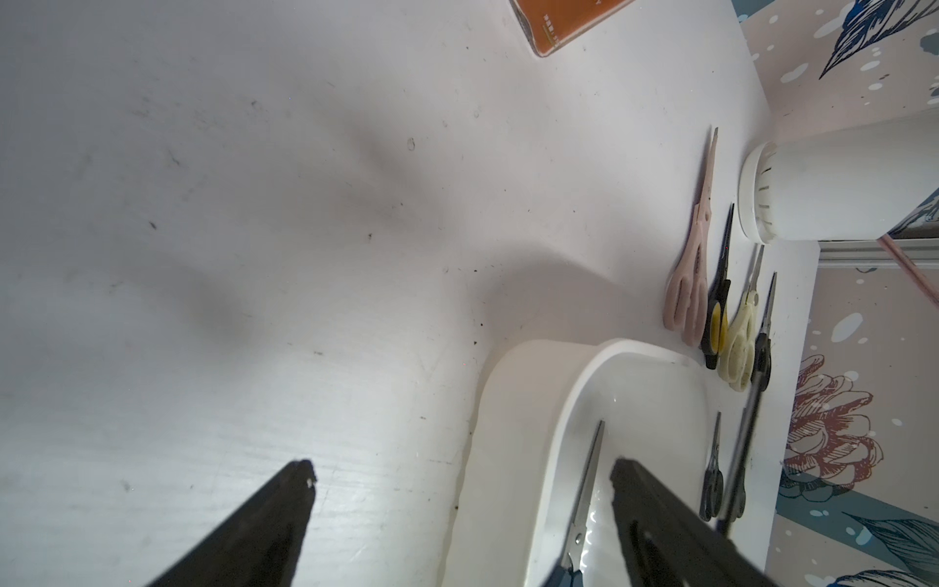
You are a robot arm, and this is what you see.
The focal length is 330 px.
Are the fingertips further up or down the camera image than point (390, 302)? The fingertips are further down in the camera image.
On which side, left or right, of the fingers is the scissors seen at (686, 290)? Right for the scissors seen at (686, 290).
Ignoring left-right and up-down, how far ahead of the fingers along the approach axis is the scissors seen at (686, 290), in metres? I'd say 0.223 metres.
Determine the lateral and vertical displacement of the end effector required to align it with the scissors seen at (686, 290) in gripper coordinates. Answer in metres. Go 0.217 metres right and 0.059 metres down.
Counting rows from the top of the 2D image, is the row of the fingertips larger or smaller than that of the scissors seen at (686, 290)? The row number is larger for the fingertips.
